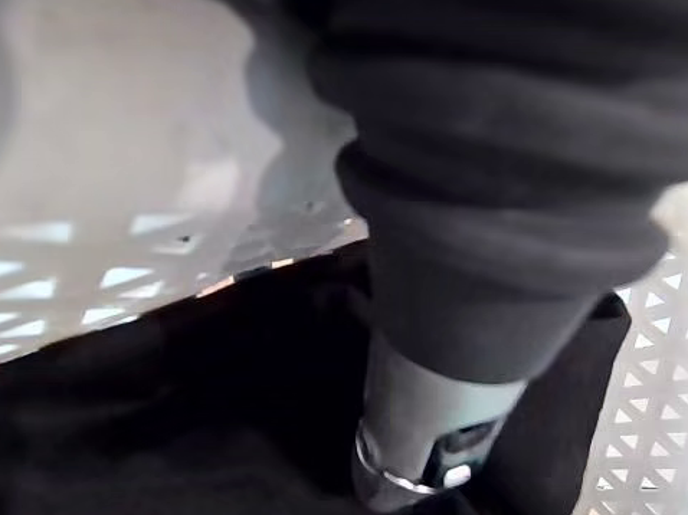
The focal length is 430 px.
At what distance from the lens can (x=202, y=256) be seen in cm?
7.7

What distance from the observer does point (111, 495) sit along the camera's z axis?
0.298ft

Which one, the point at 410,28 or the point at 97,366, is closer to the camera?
the point at 410,28

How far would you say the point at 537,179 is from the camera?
6.1 centimetres

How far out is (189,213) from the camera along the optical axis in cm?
6.4

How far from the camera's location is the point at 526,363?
65 mm

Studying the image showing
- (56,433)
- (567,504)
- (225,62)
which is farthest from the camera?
(567,504)

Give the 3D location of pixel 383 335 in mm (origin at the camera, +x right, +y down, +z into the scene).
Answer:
(6, 13, 70)

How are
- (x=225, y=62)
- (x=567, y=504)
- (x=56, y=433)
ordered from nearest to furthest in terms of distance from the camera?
(x=225, y=62) < (x=56, y=433) < (x=567, y=504)

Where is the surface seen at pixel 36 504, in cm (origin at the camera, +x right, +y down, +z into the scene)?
(-6.4, 5.2, 8.4)

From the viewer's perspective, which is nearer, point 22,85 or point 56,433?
point 22,85

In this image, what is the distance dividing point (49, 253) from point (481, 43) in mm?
81

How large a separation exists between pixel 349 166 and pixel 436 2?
0.070 feet

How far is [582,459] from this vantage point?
0.399ft

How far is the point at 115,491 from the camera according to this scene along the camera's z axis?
9.1 centimetres

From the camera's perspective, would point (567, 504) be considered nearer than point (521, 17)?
No

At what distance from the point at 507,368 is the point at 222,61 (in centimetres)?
5.6

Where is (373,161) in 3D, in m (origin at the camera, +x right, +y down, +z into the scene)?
(0.004, -0.012, 0.057)

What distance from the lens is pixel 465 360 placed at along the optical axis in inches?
2.56

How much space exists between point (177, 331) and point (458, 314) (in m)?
0.077

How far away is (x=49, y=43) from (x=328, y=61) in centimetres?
4.1

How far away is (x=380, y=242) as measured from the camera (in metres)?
0.059
